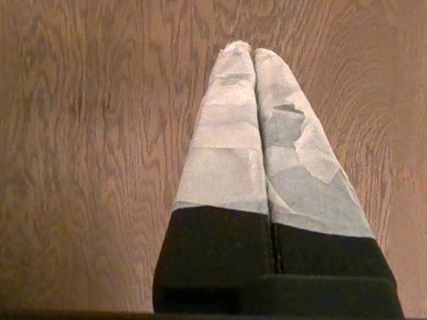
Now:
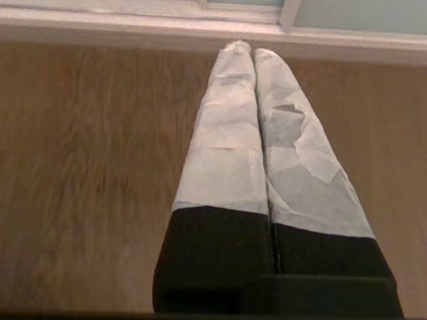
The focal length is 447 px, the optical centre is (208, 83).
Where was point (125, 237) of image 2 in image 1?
[108, 168]
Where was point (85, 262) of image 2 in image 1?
[60, 196]
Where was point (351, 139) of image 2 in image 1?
[397, 53]
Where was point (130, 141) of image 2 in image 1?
[112, 49]
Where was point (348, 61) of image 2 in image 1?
out of view
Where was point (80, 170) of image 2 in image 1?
[48, 84]
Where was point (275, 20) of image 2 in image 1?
out of view
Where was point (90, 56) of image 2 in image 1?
out of view
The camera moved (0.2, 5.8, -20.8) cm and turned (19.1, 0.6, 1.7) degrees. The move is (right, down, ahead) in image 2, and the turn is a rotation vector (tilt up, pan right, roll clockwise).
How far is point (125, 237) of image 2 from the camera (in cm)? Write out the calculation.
In image 1: (108, 168)
Lens distortion: small
With the camera's turn undone = (108, 168) rotated by (-19.1, -0.6, -1.7) degrees = (95, 344)
Disparity in y = 344 − 237 = 107 px
Pixels from centre = 344 − 83 = 261 px
Depth = (focal length × move down − pixels from centre × move ahead) / disparity = (447 × 5.8 − 261 × (-20.8)) / 107 = (2592.6 − (-5428.8)) / 107 = 8021.4 / 107 = 75.0 cm
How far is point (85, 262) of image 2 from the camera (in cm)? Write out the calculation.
In image 1: (60, 196)
Lens distortion: small
With the camera's turn undone = (60, 196) rotated by (-19.1, -0.6, -1.7) degrees = (37, 383)
Disparity in y = 383 − 262 = 121 px
Pixels from centre = 383 − 83 = 300 px
Depth = (focal length × move down − pixels from centre × move ahead) / disparity = (447 × 5.8 − 300 × (-20.8)) / 121 = (2592.6 − (-6240)) / 121 = 8832.6 / 121 = 73.0 cm
